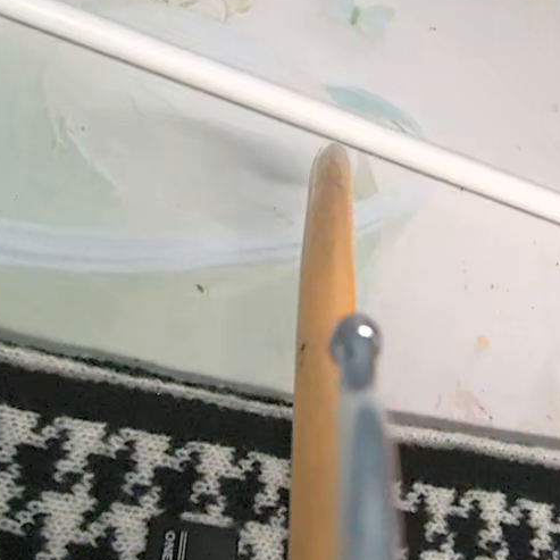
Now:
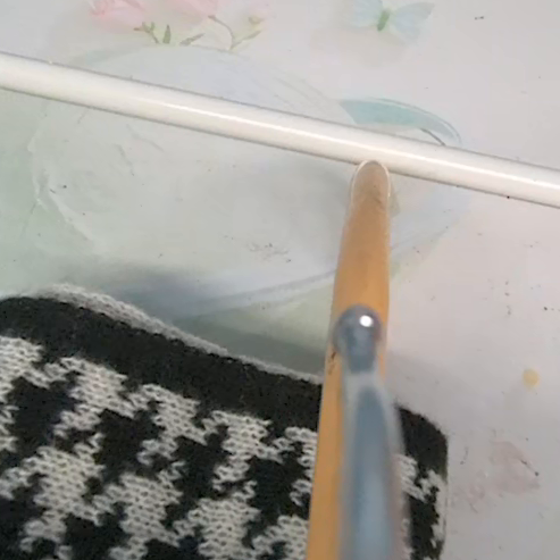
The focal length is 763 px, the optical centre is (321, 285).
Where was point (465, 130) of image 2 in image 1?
[425, 126]
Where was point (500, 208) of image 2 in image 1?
[455, 198]
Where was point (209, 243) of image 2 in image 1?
[221, 199]
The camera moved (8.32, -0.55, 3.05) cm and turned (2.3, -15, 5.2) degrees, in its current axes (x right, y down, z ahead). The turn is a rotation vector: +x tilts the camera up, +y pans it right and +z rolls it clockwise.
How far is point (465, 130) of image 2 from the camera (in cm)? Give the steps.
In image 1: (425, 126)
Lens distortion: small, but non-square pixels can throw off triangulation
Depth ~ 33.8 cm
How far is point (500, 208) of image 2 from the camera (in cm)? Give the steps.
In image 1: (455, 198)
Lens distortion: small
Without the rotation = (455, 198) rotated by (-2.3, 15, -5.2) degrees = (667, 201)
Shift in x = 667 - 500 = 167 px
Pixels from centre = 667 - 321 = 346 px
Depth = (focal length * move right - pixels from centre * move ahead) / shift = (763 * 8.32 - 346 * 3.05) / 167 = (6348.16 - 1055.3) / 167 = 5292.86 / 167 = 31.7 cm
